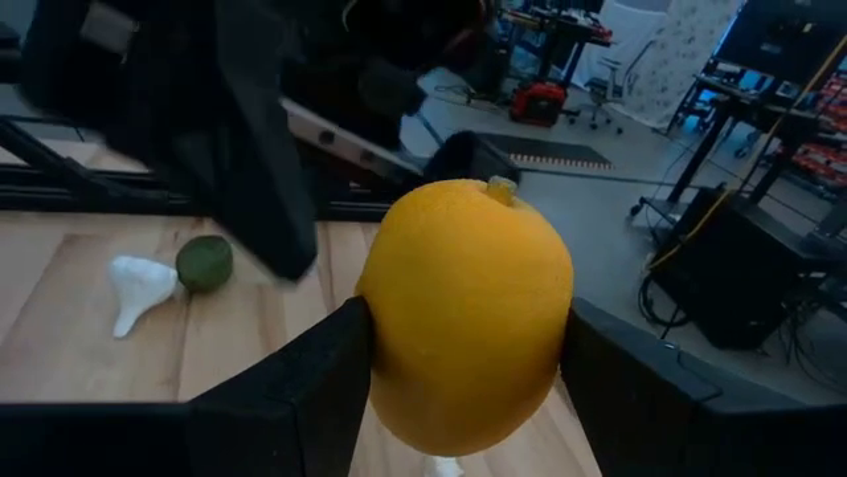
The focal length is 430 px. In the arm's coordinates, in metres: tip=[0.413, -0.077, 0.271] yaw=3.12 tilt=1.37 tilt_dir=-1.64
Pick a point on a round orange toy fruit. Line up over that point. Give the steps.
Round orange toy fruit: pixel (465, 312)
Going straight down, the gripper lands at: (469, 314)
Gap right in the image ≈ -0.007 m
Gap up in the image ≈ -0.017 m
Image right, in the arm's axes = (cos(yaw), sin(yaw)) = (cos(3.12), sin(3.12)) = (-1.000, 0.022)
Image up, in the arm's axes = (-sin(yaw), cos(yaw)) = (-0.022, -1.000)
Move = gap right * image right + gap up * image up = -0.007 * (-1.000, 0.022) + (-0.017) * (-0.022, -1.000) = (0.007, 0.017) m
New position = tip + move = (0.413, -0.077) + (0.007, 0.017) = (0.420, -0.060) m
Distance to move = sqrt(0.007^2 + 0.017^2) = 0.018 m
Lined up before moving (within 0.02 m)? 0.018 < 0.02, so yes
